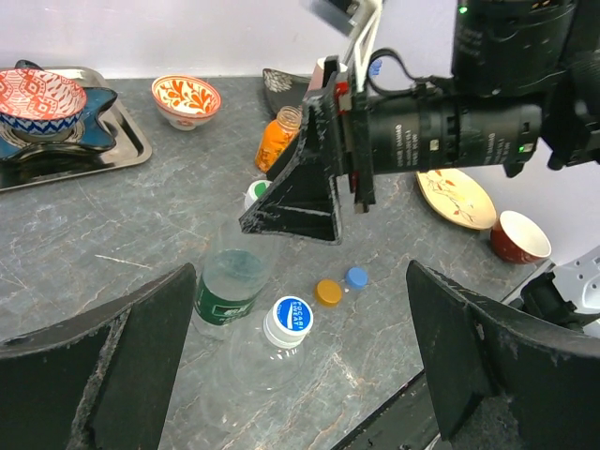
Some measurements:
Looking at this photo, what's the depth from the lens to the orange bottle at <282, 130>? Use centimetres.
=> 59.9 centimetres
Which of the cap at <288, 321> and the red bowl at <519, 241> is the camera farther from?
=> the red bowl
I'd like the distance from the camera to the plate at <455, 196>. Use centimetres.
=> 82.3 centimetres
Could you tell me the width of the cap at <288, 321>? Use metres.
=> 0.029 metres
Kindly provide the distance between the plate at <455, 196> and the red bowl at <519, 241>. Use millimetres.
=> 161 millimetres
